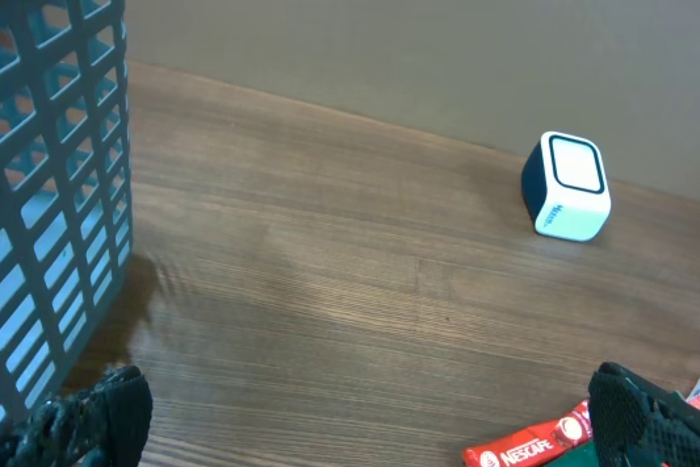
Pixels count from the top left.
Operator: From the wrist cam's point of view, where is the small red-and-white packet near x=523, y=451 relative to the gripper's aim, horizontally and vertically in centimetres?
Robot: right: 11.7 / down: 21.8
Operator: Is the basket near x=24, y=278 inside 40 centimetres of the manipulator's finger tips? (Y/N)
Robot: Y
Operator: Determine the axial distance between the fingertips and the small red-and-white packet near x=523, y=451. Use centimetres.
Robot: 14.9
